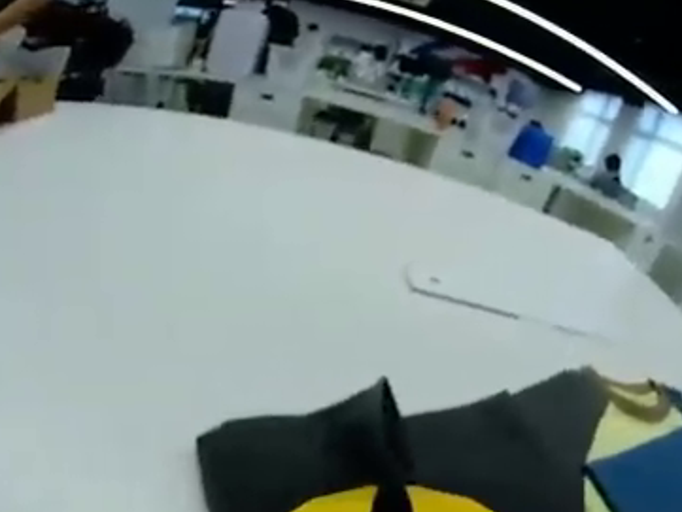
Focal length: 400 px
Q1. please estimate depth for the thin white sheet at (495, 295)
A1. 17.0 inches

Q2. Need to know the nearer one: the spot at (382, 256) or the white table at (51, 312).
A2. the white table at (51, 312)

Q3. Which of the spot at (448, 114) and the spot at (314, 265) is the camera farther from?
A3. the spot at (448, 114)

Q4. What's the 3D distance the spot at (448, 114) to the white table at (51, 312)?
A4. 94.7 inches

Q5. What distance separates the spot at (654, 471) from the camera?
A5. 8.4 inches

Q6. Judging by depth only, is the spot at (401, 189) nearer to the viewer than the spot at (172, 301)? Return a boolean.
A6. false

